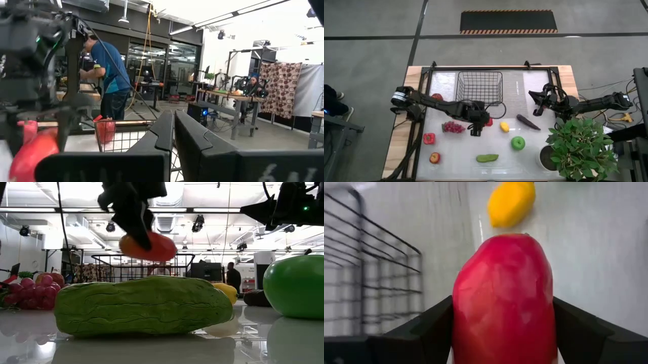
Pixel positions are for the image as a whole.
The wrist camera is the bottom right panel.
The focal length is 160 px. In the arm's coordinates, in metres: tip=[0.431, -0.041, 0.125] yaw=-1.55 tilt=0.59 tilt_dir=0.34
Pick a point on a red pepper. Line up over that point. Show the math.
Red pepper: at (504, 303)
Spot straight below the gripper: (502, 303)
Gap right in the image ≈ 0.005 m
Gap up in the image ≈ -0.001 m
Image right, in the arm's axes = (cos(yaw), sin(yaw)) = (cos(-1.55), sin(-1.55)) = (0.021, -1.000)
Image up, in the arm's axes = (-sin(yaw), cos(yaw)) = (1.000, 0.021)
Move = gap right × image right + gap up × image up = 0.005 × (0.021, -1.000) + (-0.001) × (1.000, 0.021) = (-0.001, -0.005) m
New position = tip + move = (0.431, -0.041) + (-0.001, -0.005) = (0.430, -0.046) m
Length of the move = √((-0.001)² + (-0.005)²) = 0.005 m
Lined up before moving (within 0.02 m)? 0.005 < 0.02, so yes
